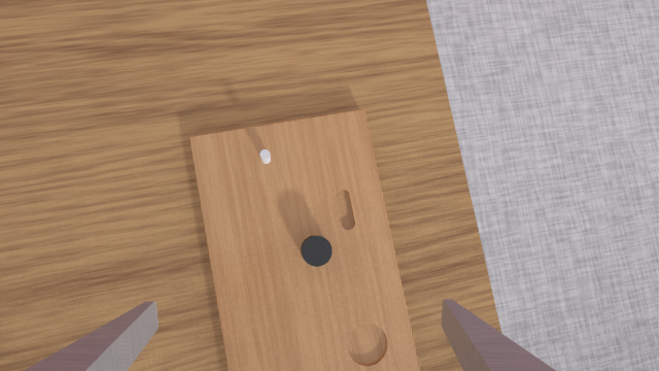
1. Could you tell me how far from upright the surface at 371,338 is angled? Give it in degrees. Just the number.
90
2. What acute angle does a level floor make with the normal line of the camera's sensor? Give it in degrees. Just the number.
80
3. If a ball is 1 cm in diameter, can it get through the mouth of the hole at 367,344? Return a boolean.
true
